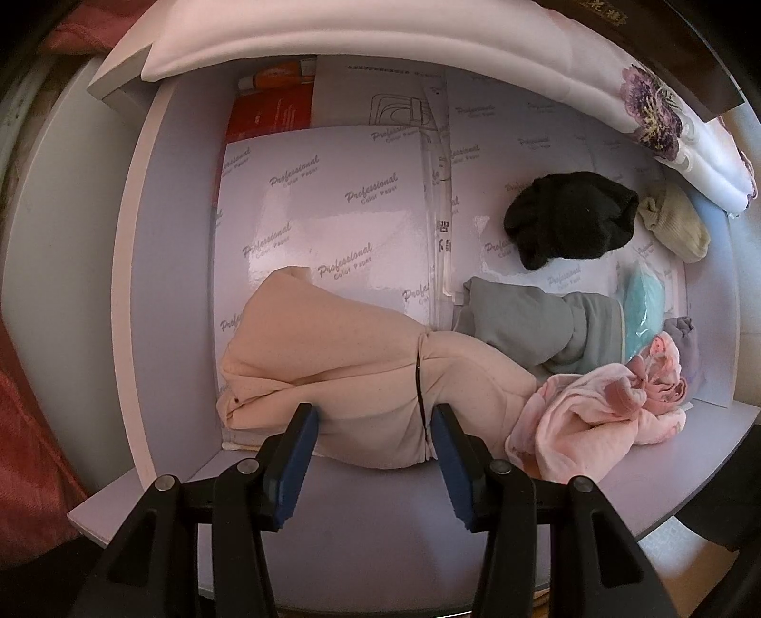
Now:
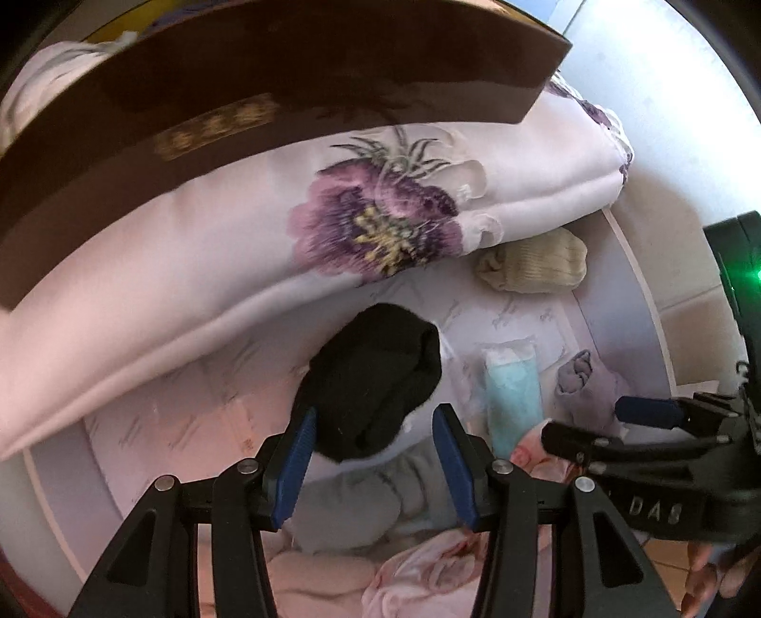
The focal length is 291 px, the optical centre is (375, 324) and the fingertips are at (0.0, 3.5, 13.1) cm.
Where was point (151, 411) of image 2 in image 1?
[342, 157]
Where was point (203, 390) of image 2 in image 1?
[417, 161]
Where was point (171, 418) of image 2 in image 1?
[366, 170]
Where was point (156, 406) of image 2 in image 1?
[351, 155]
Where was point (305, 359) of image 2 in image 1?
[520, 184]
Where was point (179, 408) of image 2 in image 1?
[382, 165]
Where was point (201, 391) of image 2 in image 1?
[415, 161]
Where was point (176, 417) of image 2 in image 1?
[374, 171]
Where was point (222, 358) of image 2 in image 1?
[442, 147]
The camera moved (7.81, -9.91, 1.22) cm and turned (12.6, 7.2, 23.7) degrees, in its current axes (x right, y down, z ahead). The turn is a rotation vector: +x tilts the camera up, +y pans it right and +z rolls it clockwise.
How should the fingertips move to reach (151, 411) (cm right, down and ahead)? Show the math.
Same point in image 1: (342, 157)
Lens distortion: too large to triangulate
Depth by eye ~ 14.2 cm
Right of the camera ~ -14.7 cm
Down from the camera ~ 5.7 cm
Offset = (right, down, depth) - fingertips = (-14.7, 5.7, 14.2) - (0.0, 3.5, 13.1) = (-14.7, 2.2, 1.1) cm
Between the fingers? no
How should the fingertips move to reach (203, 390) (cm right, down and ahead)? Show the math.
Same point in image 1: (417, 161)
Lens distortion: too large to triangulate
Depth by eye ~ 15.2 cm
Right of the camera ~ -10.6 cm
Down from the camera ~ 4.1 cm
Offset = (right, down, depth) - fingertips = (-10.6, 4.1, 15.2) - (0.0, 3.5, 13.1) = (-10.6, 0.6, 2.1) cm
Between the fingers? no
